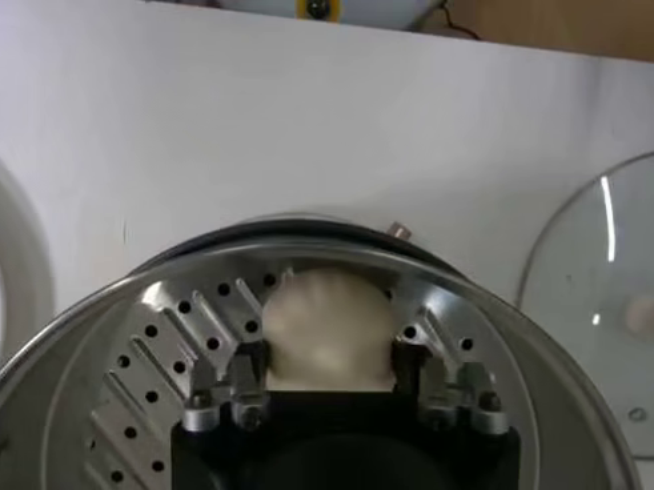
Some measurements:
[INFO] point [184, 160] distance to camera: 14 inches
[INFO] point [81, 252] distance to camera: 14 inches
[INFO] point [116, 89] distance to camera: 13 inches
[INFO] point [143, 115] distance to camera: 14 inches
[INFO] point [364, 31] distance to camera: 14 inches
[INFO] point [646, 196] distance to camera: 15 inches
